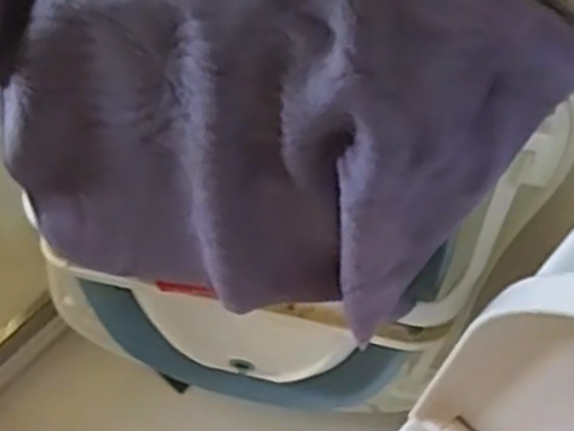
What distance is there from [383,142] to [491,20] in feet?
0.354

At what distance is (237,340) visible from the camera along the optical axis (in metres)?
1.063

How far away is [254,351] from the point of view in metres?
1.067

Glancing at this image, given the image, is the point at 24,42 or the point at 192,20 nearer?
the point at 192,20

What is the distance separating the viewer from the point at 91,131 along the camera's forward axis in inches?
28.45

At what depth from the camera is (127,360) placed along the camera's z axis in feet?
4.059

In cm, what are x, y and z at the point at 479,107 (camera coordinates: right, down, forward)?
(13.6, -7.5, 61.0)

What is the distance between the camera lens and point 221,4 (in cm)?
58.0

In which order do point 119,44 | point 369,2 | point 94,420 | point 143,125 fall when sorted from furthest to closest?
point 94,420
point 143,125
point 119,44
point 369,2

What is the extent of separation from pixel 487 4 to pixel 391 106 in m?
0.089

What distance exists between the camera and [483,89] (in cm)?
59.9

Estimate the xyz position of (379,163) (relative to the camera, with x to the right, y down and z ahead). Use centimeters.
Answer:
(6.8, -3.6, 62.8)

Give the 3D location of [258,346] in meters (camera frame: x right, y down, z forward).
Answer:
(-0.036, 0.167, 1.061)

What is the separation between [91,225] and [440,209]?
0.348 m

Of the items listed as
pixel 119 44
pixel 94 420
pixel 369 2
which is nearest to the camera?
pixel 369 2

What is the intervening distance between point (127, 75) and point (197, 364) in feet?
1.761

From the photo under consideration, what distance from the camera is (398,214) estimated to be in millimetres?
668

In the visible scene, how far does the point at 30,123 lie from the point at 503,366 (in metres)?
0.465

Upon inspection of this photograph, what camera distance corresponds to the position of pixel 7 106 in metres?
0.720

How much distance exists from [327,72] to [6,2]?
240 millimetres

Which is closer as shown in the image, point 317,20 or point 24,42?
point 317,20

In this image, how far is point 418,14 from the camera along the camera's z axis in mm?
565

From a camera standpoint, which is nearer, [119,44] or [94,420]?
[119,44]
